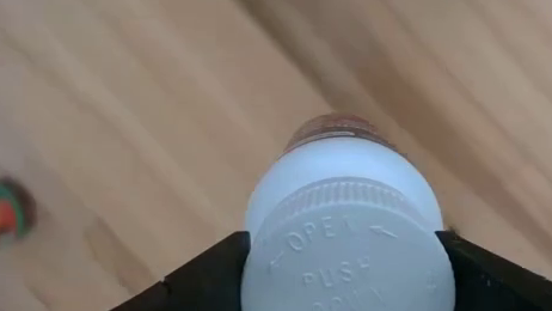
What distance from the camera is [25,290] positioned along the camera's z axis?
1.383 ft

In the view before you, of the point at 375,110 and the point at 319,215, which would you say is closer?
the point at 319,215

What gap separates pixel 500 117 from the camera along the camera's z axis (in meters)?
0.273

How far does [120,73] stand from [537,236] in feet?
1.114

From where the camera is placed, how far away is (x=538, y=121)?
26.7 centimetres

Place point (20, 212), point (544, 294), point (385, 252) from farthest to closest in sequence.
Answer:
point (20, 212), point (385, 252), point (544, 294)

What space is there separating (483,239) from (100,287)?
0.362 meters

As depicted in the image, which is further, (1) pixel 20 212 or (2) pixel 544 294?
(1) pixel 20 212

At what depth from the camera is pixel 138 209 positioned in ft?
1.026

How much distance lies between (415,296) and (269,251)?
35 millimetres

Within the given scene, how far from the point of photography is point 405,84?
28.7 centimetres

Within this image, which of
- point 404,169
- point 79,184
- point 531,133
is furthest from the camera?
point 79,184

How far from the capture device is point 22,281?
420mm

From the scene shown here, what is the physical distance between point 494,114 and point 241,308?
259 millimetres

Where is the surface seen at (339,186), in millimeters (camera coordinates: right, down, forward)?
(16, 7, 93)

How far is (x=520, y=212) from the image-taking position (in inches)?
11.04

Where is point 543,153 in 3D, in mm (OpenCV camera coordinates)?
(199, -2, 270)

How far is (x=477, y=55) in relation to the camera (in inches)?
10.65

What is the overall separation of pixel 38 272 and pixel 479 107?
1.463ft

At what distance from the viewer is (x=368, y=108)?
0.297m

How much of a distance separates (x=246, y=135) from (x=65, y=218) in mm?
228

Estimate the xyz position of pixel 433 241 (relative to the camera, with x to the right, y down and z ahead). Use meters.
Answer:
(0.036, 0.019, 0.084)
